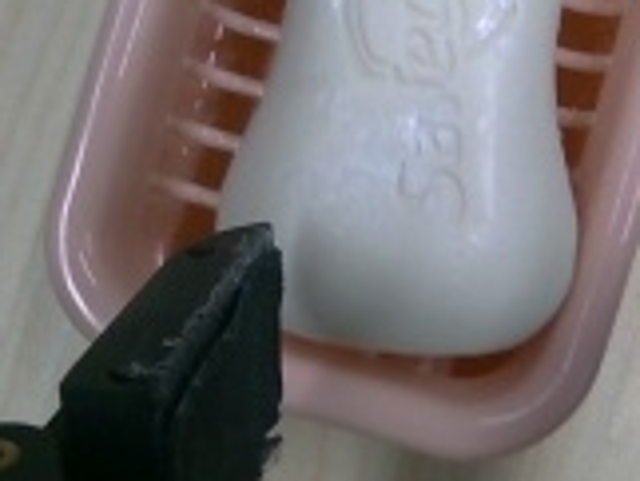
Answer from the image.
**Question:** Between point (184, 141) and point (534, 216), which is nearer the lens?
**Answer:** Point (534, 216) is closer.

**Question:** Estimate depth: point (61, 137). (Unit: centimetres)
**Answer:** The depth is 16.7 cm.

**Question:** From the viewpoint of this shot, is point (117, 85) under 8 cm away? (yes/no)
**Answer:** No.

